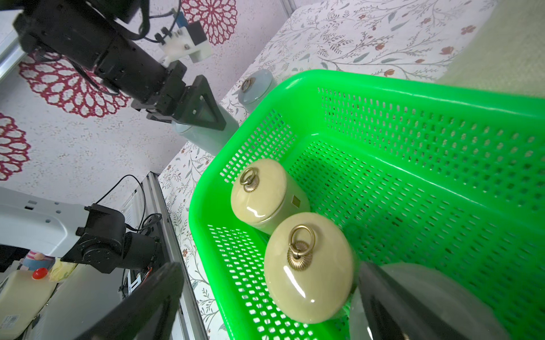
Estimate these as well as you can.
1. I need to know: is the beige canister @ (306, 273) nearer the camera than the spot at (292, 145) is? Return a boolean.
True
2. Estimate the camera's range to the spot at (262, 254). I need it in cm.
Roughly 26.8 cm
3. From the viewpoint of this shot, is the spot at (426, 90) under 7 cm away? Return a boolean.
False
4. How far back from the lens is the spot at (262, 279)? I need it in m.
Roughly 0.224 m
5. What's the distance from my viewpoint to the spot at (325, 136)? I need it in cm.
Roughly 32.7 cm
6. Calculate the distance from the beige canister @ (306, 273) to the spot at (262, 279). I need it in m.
Roughly 0.094 m
